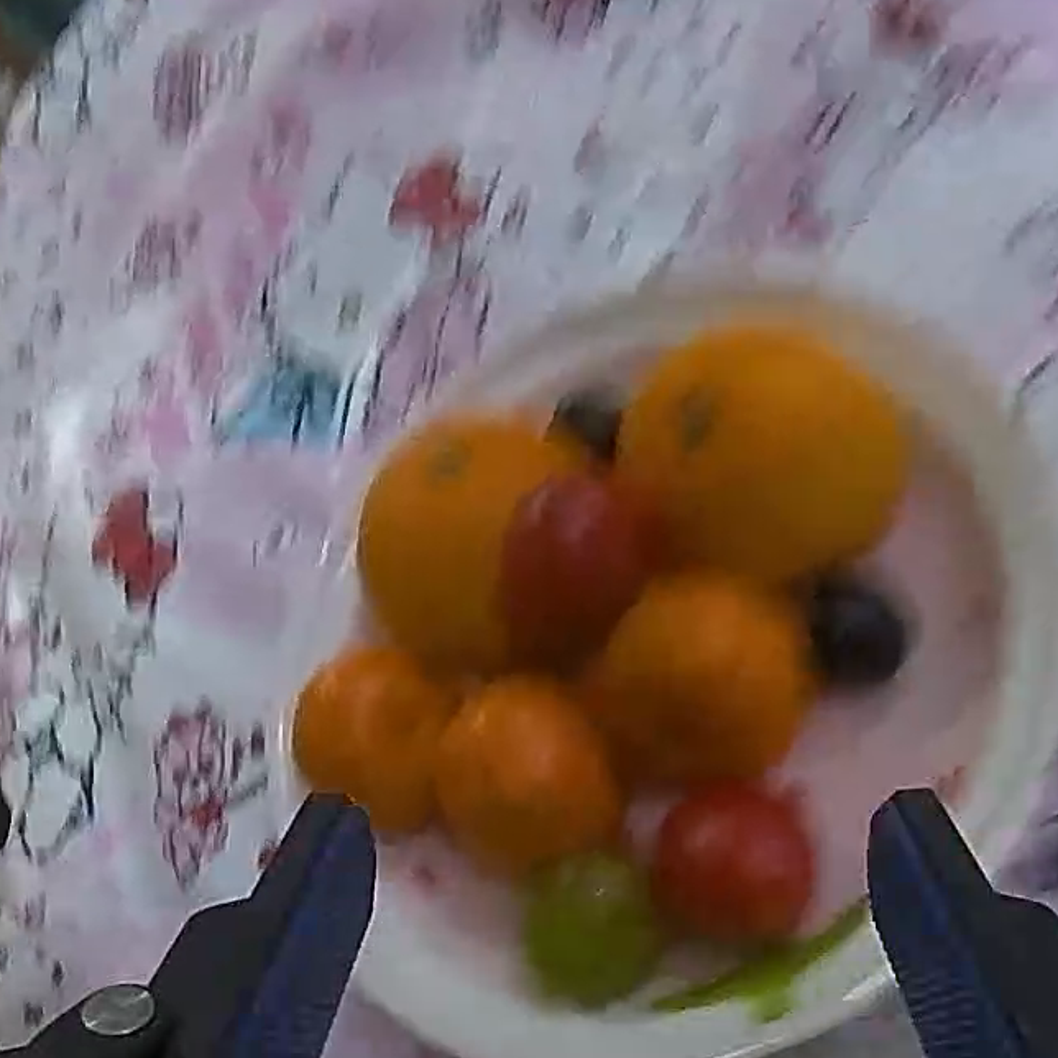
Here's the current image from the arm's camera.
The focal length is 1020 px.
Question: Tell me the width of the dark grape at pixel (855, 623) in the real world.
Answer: ~0.021 m

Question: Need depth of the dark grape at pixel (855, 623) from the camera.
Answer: ~0.207 m

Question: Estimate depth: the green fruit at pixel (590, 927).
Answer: ~0.192 m

